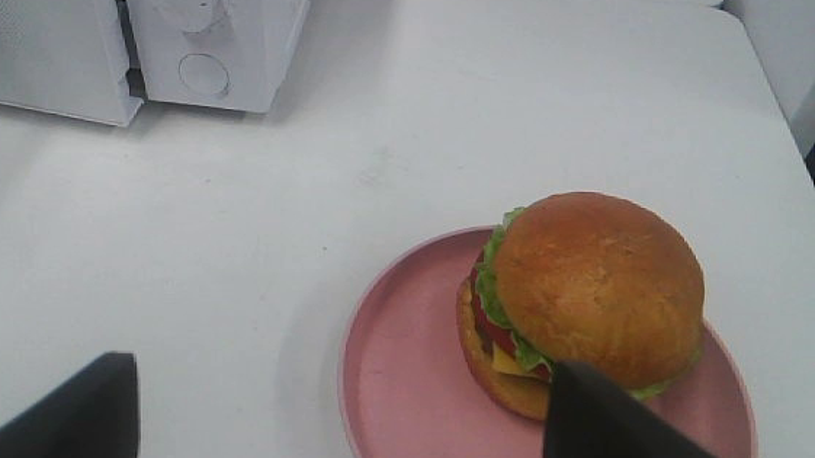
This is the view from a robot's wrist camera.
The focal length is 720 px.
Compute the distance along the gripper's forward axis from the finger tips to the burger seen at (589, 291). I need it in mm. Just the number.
176
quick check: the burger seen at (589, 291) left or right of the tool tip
right
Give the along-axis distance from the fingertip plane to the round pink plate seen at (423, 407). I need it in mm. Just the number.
217
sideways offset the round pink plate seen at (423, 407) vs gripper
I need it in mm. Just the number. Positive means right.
+42
